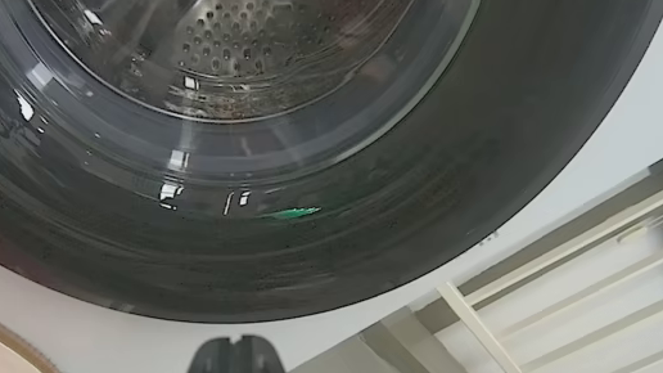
deeper object, the spot at pixel (517, 109) vs the spot at pixel (594, 256) = spot at pixel (594, 256)
depth reading for the spot at pixel (107, 175) (millimeters) = 408
lens-to-spot at pixel (13, 214) distance (millimeters) = 382
the spot at pixel (437, 91) depth from viewpoint (millimeters) = 417
depth of the spot at pixel (391, 55) (millimeters) = 415
